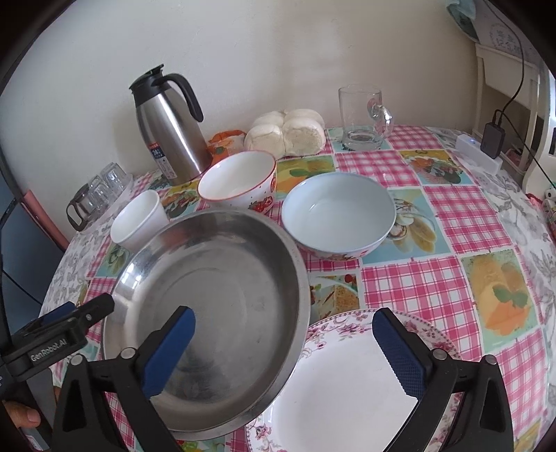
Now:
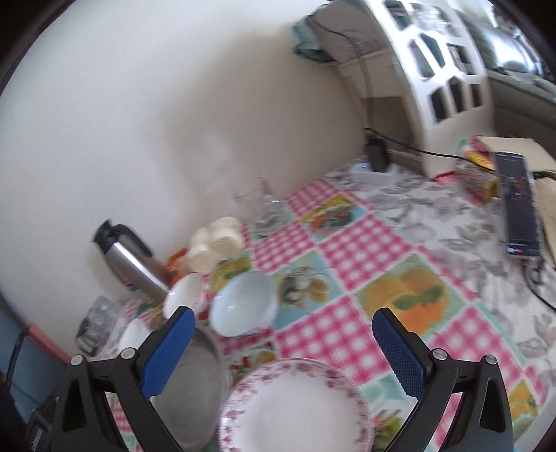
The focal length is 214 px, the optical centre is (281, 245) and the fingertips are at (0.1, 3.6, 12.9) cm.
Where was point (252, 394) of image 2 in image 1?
[316, 348]
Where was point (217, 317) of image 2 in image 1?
[293, 213]
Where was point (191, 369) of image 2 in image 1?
[226, 281]
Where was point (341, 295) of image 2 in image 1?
[447, 253]
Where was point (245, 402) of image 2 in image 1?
[301, 358]
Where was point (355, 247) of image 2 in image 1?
[462, 210]
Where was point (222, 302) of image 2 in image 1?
[300, 197]
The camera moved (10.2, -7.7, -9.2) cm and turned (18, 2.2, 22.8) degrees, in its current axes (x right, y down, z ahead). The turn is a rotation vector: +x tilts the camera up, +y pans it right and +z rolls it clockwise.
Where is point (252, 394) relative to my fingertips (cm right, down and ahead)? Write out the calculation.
In image 1: (316, 348)
Lens distortion: too large to triangulate
Depth by eye ≈ 22.6 cm
Right of the camera ≈ -3.8 cm
Down from the camera ≈ 19.2 cm
Offset = (right, down, depth) - fingertips = (-3.8, 19.2, 22.6) - (0.1, 3.6, 12.9) = (-3.9, 15.6, 9.7) cm
Would the fingertips close on that exact spot? no
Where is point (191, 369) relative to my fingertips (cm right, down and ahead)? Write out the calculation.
In image 1: (226, 281)
Lens distortion: too large to triangulate
Depth by eye ≈ 27.7 cm
Right of the camera ≈ -14.3 cm
Down from the camera ≈ 19.8 cm
Offset = (right, down, depth) - fingertips = (-14.3, 19.8, 27.7) - (0.1, 3.6, 12.9) = (-14.4, 16.2, 14.8) cm
Would the fingertips close on that exact spot? no
